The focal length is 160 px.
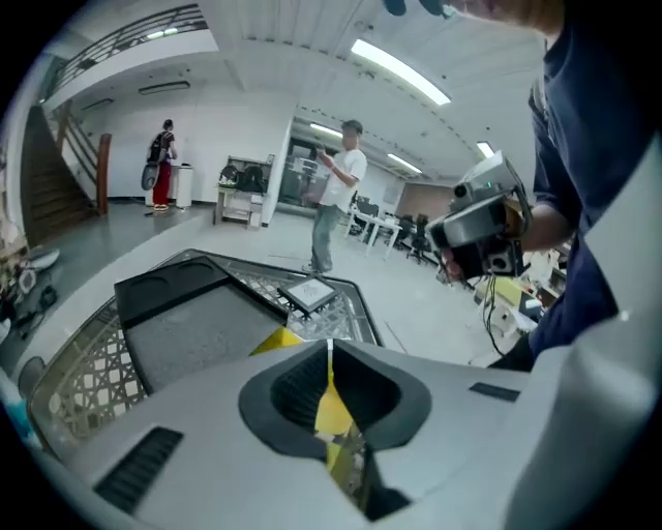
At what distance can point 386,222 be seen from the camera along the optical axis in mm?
2896

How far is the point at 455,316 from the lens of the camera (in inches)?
69.19

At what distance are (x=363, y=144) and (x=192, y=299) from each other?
4.962 meters

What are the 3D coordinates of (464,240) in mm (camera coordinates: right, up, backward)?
(113, 19, -108)

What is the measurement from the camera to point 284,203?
4767 mm

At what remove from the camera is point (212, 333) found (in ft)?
0.562

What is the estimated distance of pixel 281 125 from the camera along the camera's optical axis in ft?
7.609

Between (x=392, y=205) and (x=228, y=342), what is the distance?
6187 mm

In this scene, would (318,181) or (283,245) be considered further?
(318,181)

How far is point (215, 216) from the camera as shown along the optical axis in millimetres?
2351

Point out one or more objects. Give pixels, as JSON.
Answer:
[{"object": "person", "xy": [336, 197]}, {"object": "yellow box", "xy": [272, 339]}]

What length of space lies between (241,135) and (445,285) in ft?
16.048

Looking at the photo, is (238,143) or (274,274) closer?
(274,274)

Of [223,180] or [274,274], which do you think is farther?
[223,180]

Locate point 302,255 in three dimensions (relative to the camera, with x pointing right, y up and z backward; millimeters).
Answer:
(-430, 118, -2302)

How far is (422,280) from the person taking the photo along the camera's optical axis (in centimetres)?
269.2

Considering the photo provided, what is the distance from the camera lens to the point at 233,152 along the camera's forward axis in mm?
2231

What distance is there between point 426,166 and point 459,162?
4.351 feet
